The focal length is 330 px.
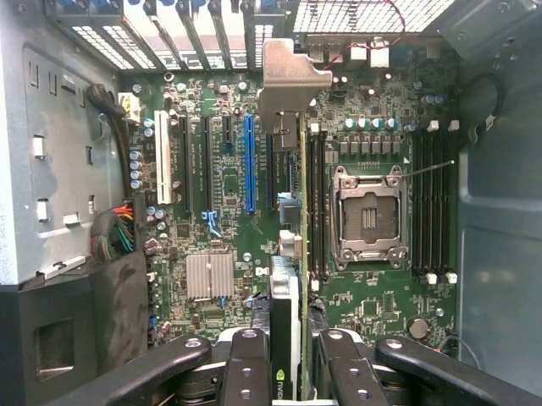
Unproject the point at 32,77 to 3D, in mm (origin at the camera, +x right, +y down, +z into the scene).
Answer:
(-140, -77, 195)

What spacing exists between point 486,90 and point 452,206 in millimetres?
111

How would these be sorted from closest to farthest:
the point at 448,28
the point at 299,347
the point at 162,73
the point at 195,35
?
the point at 299,347
the point at 195,35
the point at 448,28
the point at 162,73

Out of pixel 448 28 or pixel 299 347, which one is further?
pixel 448 28

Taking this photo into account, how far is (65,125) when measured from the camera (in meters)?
0.228

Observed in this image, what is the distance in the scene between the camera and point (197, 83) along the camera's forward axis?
12.43 inches

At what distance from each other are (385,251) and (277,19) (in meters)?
0.229

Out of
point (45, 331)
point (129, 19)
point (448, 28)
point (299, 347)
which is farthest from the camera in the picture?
point (448, 28)

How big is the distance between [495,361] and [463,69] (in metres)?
0.265

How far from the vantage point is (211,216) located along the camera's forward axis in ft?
1.022

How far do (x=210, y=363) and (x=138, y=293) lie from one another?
0.209 metres

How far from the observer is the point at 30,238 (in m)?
0.189

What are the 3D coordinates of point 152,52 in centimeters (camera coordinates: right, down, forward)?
(-9.5, -12.5, 26.7)

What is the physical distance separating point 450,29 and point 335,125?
11.8 cm

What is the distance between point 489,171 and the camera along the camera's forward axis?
28.9 cm

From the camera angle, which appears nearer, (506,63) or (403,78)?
(506,63)

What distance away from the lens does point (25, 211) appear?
0.610 feet

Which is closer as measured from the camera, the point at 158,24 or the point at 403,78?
the point at 158,24

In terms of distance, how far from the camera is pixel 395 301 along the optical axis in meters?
0.335

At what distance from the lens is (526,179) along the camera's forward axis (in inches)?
9.81

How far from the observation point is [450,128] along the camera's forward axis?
1.017ft

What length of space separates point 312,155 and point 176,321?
21.1 centimetres

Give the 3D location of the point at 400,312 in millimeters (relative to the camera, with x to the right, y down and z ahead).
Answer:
(133, 107, 336)
